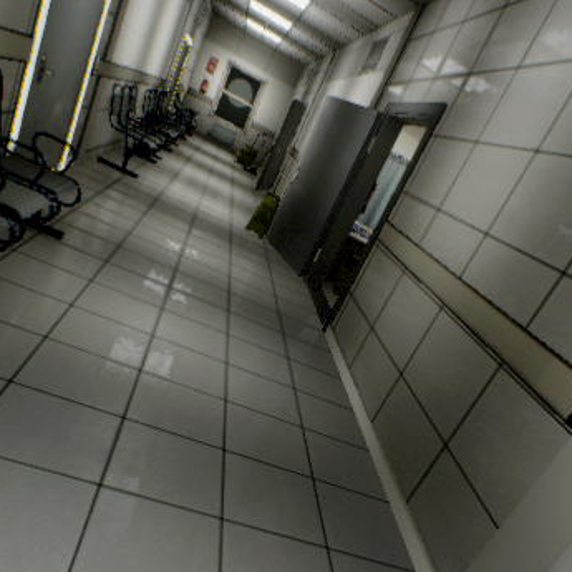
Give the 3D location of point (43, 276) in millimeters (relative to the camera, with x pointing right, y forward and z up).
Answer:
(-1533, 3532, 30)

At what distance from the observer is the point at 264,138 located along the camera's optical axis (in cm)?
1869

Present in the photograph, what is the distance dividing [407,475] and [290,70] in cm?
1720

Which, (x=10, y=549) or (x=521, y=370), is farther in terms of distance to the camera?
(x=521, y=370)

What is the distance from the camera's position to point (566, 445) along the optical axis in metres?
1.83

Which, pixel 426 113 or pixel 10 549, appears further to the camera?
pixel 426 113

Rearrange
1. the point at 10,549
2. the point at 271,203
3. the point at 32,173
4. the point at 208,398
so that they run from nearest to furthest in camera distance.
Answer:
the point at 10,549
the point at 208,398
the point at 32,173
the point at 271,203

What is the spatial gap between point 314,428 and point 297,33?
38.2 ft

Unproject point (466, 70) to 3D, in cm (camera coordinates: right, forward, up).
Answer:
(145, 453, 166)

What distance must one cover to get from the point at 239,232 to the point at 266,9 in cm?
669

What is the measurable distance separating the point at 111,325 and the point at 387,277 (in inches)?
83.3

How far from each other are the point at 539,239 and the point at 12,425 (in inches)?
98.5

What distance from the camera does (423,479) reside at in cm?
259

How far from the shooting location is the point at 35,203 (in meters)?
3.29

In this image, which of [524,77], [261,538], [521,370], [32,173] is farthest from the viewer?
[32,173]

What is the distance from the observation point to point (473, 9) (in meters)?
5.00

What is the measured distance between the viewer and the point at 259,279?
19.2 feet

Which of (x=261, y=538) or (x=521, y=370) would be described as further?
(x=521, y=370)

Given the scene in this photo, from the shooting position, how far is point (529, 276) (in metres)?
2.55

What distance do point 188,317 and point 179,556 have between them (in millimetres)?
2291

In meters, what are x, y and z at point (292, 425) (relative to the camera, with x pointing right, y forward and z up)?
(0.04, 3.11, -0.85)

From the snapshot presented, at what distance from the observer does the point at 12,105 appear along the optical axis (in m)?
4.37

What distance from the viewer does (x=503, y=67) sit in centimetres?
389
